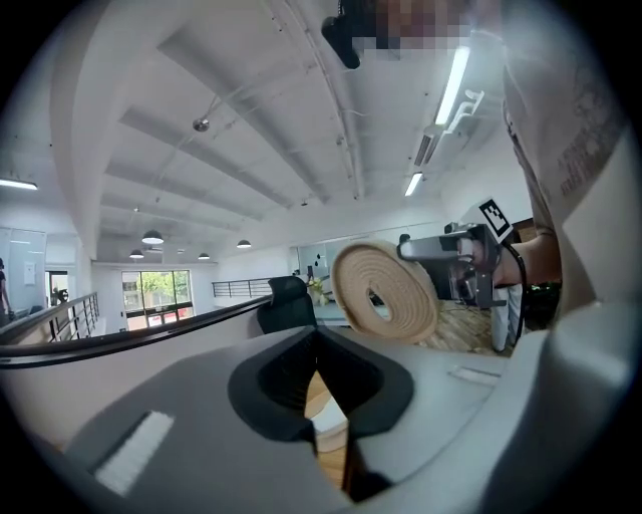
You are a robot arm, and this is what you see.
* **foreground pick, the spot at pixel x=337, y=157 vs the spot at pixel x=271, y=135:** the spot at pixel x=271, y=135
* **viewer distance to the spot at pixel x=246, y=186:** 4.0 m
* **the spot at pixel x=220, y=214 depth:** 5.1 m
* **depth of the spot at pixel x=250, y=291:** 6.1 m
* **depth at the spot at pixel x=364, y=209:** 5.3 m
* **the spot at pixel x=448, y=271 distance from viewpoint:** 0.2 m
